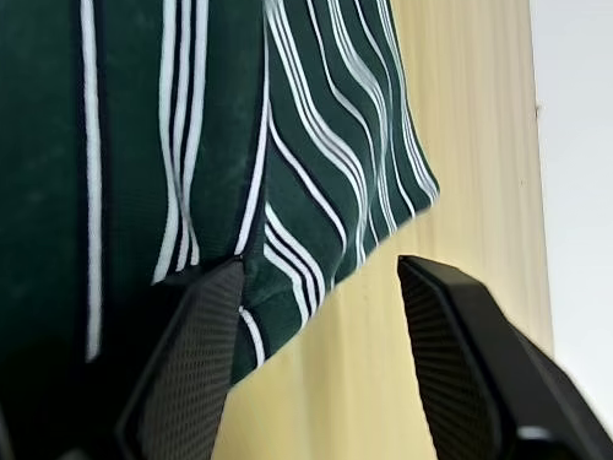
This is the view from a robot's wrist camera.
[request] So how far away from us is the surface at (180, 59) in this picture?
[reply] Seen from the camera, the surface at (180, 59) lies at a depth of 0.089 m.
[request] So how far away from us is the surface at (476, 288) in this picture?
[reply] Seen from the camera, the surface at (476, 288) lies at a depth of 0.072 m.
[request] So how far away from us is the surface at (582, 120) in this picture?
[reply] Seen from the camera, the surface at (582, 120) lies at a depth of 0.506 m.
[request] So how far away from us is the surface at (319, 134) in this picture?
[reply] Seen from the camera, the surface at (319, 134) lies at a depth of 0.136 m.
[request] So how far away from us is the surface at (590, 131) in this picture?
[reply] Seen from the camera, the surface at (590, 131) lies at a depth of 0.501 m.
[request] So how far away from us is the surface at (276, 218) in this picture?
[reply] Seen from the camera, the surface at (276, 218) lies at a depth of 0.116 m.
